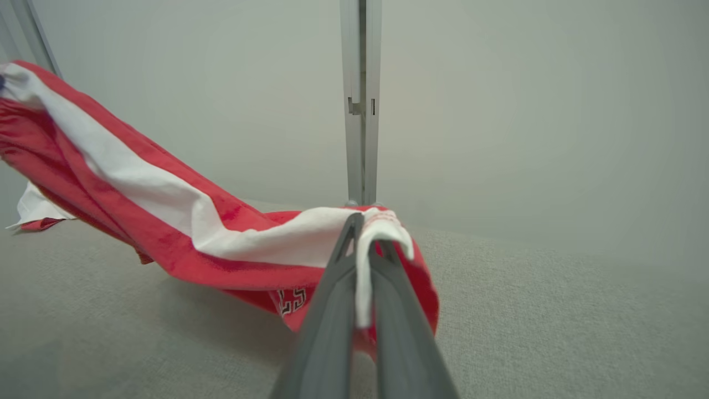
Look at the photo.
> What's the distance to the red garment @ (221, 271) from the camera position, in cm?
14.7
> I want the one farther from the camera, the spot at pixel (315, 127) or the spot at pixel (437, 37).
spot at pixel (315, 127)
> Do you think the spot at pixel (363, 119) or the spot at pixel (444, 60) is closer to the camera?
spot at pixel (444, 60)
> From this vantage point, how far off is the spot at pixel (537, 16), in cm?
46.7
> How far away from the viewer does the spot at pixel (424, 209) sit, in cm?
69.4
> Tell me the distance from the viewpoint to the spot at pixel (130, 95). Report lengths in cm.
78.6
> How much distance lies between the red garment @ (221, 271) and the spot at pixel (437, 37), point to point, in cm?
56.3
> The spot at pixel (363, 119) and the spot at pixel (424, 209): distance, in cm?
26.7
